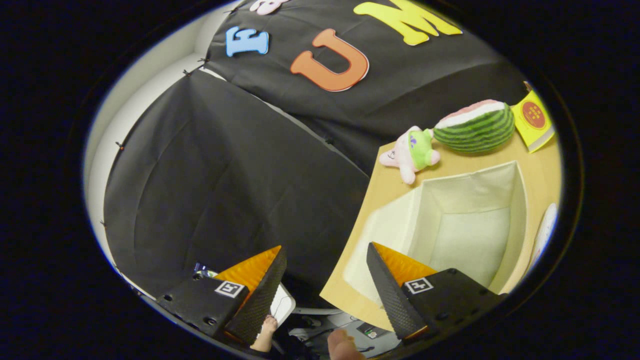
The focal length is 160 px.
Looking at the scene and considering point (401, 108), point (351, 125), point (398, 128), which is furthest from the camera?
point (351, 125)

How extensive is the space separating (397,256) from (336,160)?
2.791 feet

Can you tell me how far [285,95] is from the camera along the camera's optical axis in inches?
27.66

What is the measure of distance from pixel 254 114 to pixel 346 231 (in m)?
0.977

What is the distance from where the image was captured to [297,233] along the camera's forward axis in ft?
2.742

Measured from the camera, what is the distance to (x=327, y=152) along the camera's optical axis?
90.0 centimetres

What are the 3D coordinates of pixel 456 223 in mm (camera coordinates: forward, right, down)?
(275, 317, 115)

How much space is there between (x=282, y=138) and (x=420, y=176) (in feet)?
2.290

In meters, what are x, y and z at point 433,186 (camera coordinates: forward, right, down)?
(0.261, 0.212, 0.011)

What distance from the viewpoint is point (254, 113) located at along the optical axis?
2.470ft

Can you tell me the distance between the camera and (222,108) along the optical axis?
66.5cm

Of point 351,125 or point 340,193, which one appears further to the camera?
point 340,193

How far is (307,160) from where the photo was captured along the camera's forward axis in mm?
884

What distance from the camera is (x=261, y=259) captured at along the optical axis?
0.350 feet

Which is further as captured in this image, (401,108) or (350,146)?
(350,146)

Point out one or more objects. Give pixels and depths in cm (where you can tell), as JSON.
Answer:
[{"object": "open storage box", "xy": [520, 210]}, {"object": "desk", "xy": [380, 180], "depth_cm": 64.1}]

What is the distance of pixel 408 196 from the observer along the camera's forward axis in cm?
46.8

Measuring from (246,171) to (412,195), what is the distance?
0.728 meters
